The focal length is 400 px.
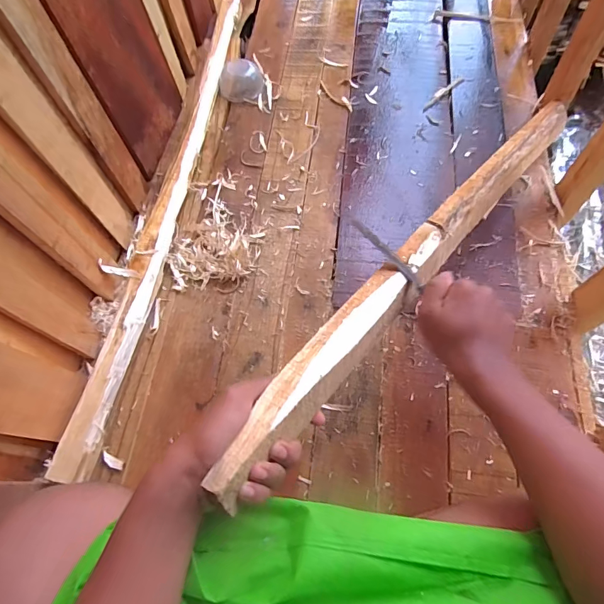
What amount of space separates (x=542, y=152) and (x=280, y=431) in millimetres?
665

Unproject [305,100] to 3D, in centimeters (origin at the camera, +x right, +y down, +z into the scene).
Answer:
(0.7, -40.8, 80.4)

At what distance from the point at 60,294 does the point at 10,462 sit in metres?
0.211

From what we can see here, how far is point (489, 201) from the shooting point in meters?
0.553

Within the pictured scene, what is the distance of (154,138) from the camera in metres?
0.737

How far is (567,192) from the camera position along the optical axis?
637 millimetres

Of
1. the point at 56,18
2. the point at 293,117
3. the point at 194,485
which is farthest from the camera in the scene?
the point at 293,117

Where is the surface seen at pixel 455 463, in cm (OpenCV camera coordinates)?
(19.8, 20.8, 51.2)

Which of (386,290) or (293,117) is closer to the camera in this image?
(386,290)

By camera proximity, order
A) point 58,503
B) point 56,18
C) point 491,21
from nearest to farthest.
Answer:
point 58,503
point 56,18
point 491,21

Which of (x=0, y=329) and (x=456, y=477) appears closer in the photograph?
(x=0, y=329)

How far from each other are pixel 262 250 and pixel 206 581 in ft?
1.512

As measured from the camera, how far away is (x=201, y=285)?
2.085 ft

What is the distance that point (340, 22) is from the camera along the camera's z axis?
0.907 meters

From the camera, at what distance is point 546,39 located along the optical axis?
2.624ft

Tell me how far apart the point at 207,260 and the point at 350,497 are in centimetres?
40.5

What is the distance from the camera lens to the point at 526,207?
65.3 centimetres

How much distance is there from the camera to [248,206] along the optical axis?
2.279 feet

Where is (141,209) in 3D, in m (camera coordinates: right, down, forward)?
(-0.287, -0.165, 0.712)

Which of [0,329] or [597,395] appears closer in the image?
[0,329]

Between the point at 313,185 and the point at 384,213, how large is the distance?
0.463 ft

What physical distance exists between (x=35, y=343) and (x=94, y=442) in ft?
0.476

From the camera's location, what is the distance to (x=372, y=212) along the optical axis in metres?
0.667
